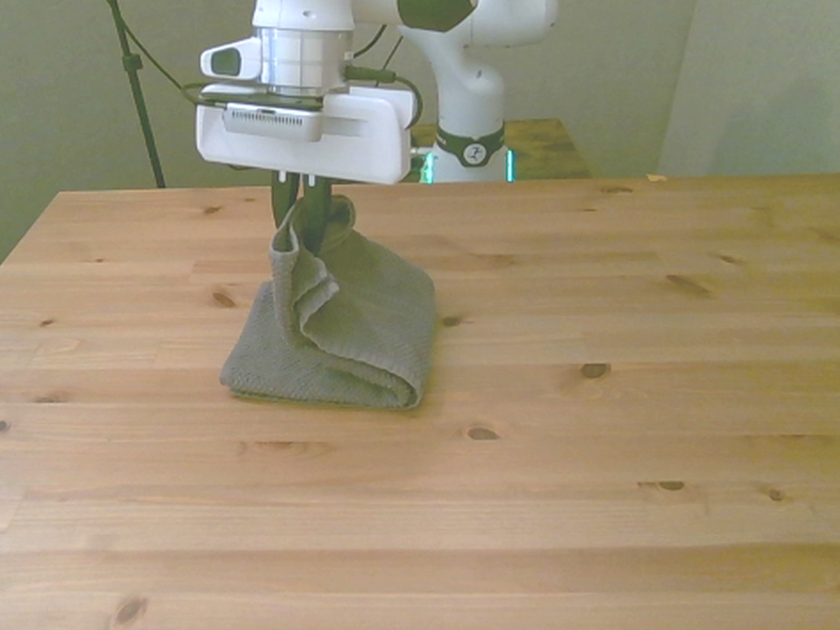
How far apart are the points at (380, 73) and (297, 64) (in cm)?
7.1
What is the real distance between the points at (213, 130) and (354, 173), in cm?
14.0
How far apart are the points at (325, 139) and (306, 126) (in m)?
0.021
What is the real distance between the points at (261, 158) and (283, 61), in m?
0.101
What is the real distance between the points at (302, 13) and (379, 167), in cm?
14.1
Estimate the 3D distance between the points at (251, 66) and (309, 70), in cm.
5.2
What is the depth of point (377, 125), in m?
0.590
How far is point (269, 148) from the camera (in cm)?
63.0
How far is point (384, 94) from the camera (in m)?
0.589
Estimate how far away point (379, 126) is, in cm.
59.0
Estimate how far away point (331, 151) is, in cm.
61.1
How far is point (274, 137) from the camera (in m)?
0.625
